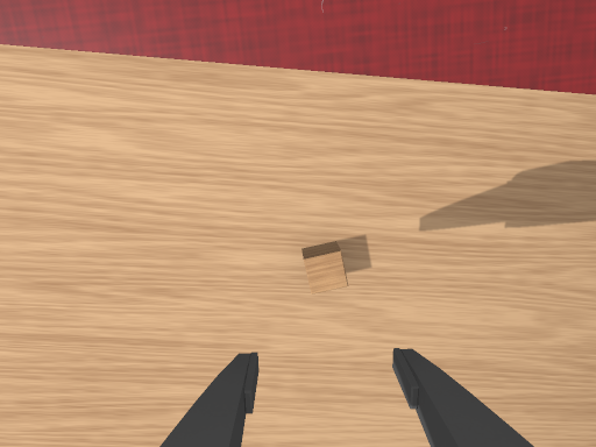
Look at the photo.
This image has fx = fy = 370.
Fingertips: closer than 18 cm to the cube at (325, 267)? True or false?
true

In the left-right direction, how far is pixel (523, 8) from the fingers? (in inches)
right 4.9 in

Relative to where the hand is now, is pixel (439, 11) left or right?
right

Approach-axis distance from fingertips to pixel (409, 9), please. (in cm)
12.1 cm

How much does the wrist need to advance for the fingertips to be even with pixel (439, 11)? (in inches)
4.8 in

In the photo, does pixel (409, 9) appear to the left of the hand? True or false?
false

